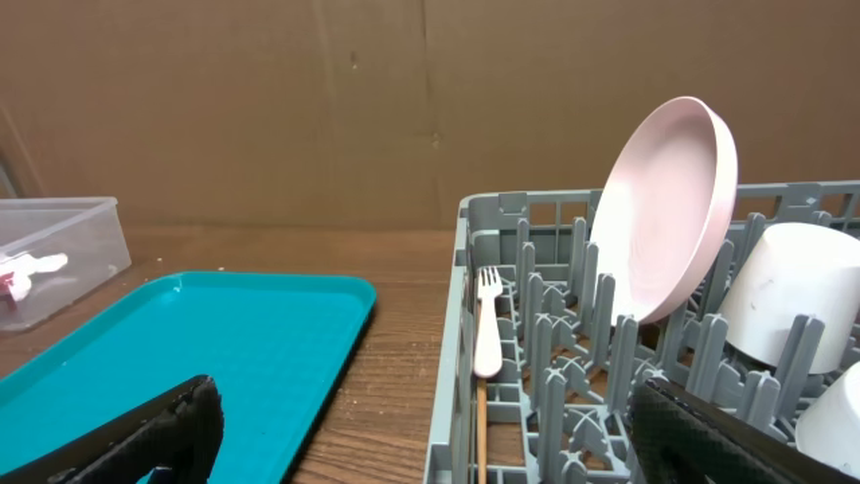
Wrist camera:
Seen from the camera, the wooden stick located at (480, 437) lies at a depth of 28.4 cm.
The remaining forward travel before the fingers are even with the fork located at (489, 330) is 23.1 cm.
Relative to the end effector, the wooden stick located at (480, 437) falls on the right.
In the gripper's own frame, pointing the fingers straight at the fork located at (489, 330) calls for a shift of 5.2 cm right and 15.0 cm down.
